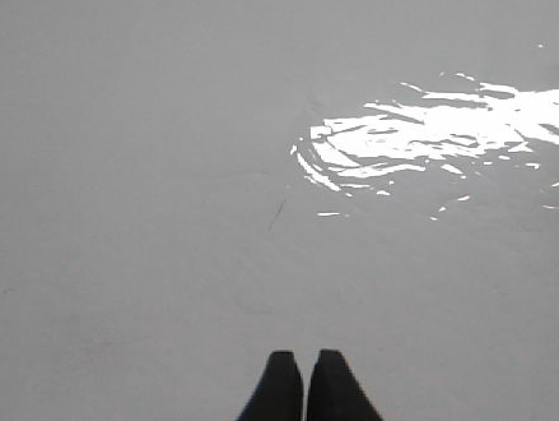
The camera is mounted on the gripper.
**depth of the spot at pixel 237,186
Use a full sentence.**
The picture puts the spot at pixel 237,186 at a depth of 29.0 centimetres.

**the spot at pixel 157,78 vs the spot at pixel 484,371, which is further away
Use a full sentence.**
Comparing how far the spot at pixel 157,78 and the spot at pixel 484,371 are from the camera, the farther is the spot at pixel 157,78.

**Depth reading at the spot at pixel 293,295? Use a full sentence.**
The spot at pixel 293,295 appears at a camera distance of 26.7 centimetres.

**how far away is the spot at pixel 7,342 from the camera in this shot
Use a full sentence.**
Seen from the camera, the spot at pixel 7,342 lies at a depth of 26.9 centimetres.

